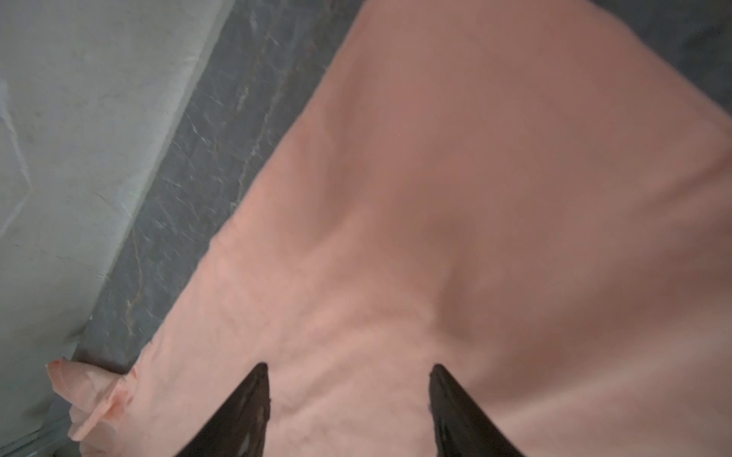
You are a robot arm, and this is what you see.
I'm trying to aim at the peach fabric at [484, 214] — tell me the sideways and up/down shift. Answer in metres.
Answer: right 0.054; up 0.048
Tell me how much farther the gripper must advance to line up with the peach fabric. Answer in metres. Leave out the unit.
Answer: 0.028
